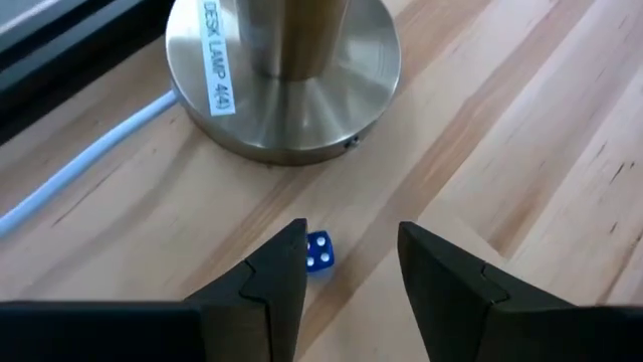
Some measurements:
| Up/down to aim the gripper at the blue die (camera frame) | Down. |
| the blue die lateral position vs fingertips | 12 mm to the left. |
